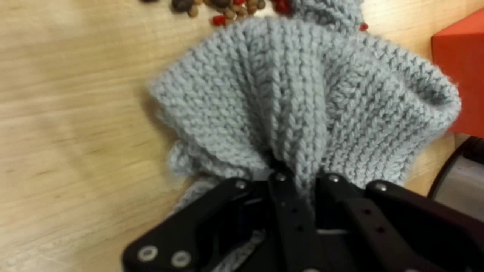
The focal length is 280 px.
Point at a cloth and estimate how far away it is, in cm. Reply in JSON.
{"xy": [295, 87], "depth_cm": 12.1}
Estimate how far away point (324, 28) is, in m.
0.131
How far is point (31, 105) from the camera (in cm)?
12.1
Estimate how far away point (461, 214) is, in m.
0.103
